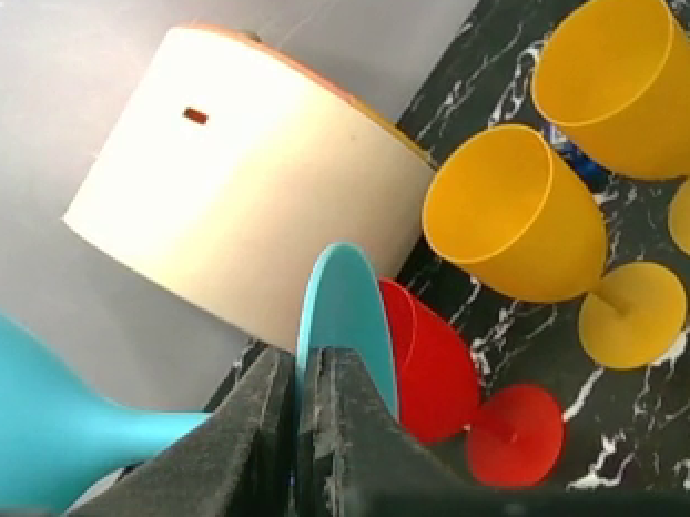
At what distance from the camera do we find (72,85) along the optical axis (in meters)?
0.708

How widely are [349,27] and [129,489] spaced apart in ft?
2.514

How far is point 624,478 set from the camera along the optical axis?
51.4 centimetres

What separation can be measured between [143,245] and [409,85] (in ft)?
1.282

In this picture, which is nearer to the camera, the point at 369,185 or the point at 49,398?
the point at 49,398

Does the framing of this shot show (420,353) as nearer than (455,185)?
Yes

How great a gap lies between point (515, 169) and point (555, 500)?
470 mm

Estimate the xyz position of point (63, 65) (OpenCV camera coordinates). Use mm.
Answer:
(-225, -154, 699)

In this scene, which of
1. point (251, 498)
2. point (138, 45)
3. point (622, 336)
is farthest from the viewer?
point (138, 45)

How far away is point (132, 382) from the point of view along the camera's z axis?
2.733 feet

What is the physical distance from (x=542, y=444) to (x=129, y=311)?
0.413m

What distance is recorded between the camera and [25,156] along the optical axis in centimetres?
71.1

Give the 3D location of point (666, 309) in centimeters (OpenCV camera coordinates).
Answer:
(20.1, 3.2, 54.2)

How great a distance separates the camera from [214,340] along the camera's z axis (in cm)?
86.0

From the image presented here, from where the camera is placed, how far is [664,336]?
53.6cm

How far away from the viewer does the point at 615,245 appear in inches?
23.44

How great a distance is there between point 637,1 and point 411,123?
37.8 cm

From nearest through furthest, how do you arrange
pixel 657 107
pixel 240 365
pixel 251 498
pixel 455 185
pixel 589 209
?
pixel 251 498
pixel 657 107
pixel 589 209
pixel 455 185
pixel 240 365

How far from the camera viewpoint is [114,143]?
2.026ft

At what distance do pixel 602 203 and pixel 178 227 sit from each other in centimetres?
29.6

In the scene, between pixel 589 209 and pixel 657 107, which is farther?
pixel 589 209

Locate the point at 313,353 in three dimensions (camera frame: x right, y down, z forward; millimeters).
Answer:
(-5, 16, 144)

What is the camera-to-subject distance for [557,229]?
0.440 metres
